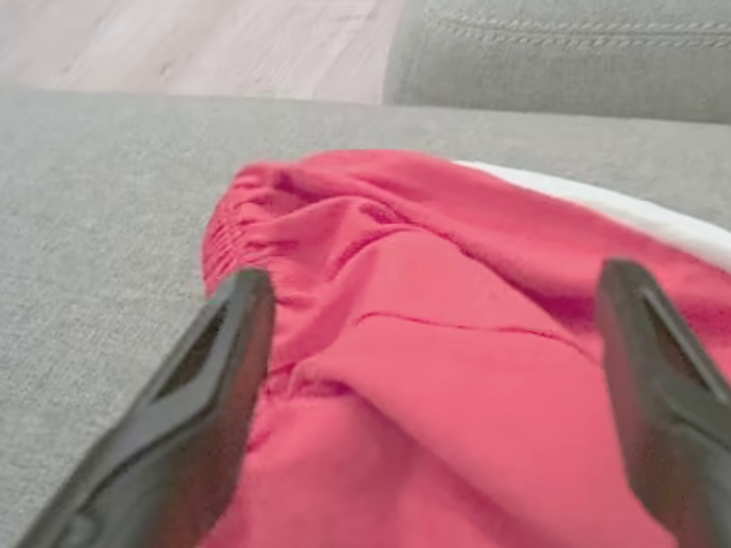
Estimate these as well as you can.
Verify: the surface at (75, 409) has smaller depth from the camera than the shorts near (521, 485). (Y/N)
N.
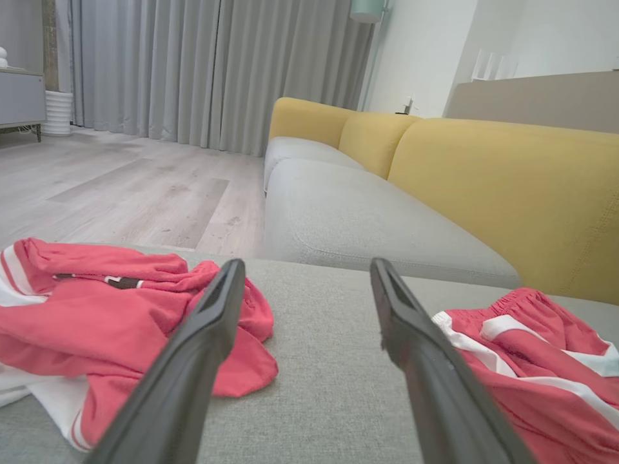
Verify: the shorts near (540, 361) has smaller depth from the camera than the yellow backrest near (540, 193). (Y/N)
Y.
